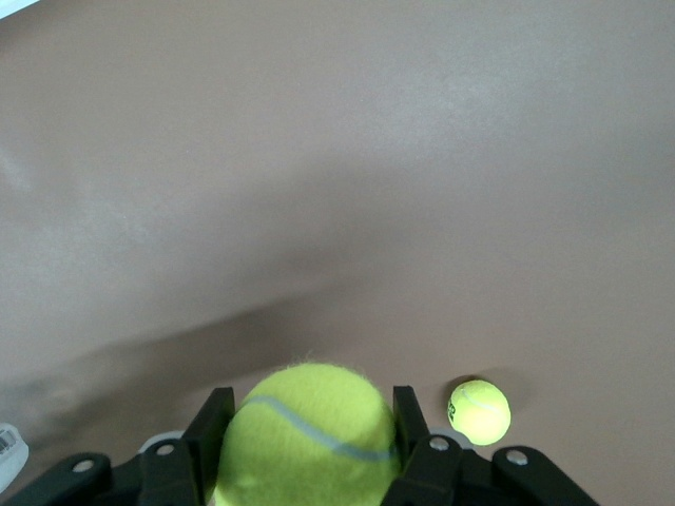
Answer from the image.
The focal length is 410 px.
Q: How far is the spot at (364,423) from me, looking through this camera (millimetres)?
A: Approx. 126mm
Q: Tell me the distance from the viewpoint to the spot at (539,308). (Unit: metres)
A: Approx. 0.457m
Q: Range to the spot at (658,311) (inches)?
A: Approx. 17.6in
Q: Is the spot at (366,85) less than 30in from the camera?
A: Yep
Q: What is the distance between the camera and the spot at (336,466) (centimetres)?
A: Approx. 11.6cm
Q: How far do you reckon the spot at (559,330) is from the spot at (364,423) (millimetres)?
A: Approx. 415mm
